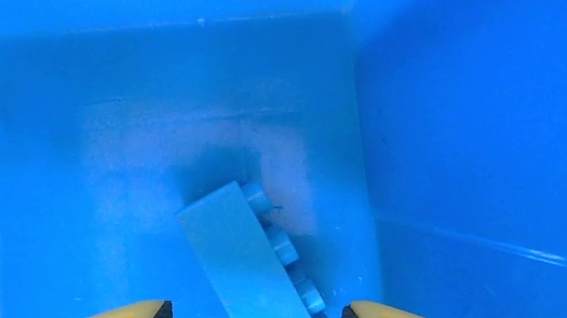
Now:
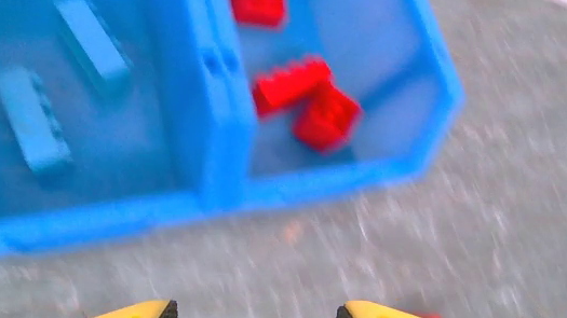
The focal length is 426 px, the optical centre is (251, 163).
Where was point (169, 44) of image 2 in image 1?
out of view
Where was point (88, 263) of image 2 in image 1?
out of view
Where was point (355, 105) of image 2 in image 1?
out of view
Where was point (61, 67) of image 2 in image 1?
[190, 297]
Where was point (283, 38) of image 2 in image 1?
out of view
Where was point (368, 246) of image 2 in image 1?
out of view
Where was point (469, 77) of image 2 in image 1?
out of view
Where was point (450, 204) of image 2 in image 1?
out of view
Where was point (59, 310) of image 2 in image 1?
out of view
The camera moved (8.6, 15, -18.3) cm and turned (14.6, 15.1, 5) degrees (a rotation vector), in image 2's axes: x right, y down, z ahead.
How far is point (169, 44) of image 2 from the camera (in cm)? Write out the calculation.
Match in image 1: out of view, so can't triangulate
Estimated depth: about 27.1 cm
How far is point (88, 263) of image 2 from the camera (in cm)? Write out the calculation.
Match in image 1: out of view, so can't triangulate
Estimated depth: about 27.0 cm
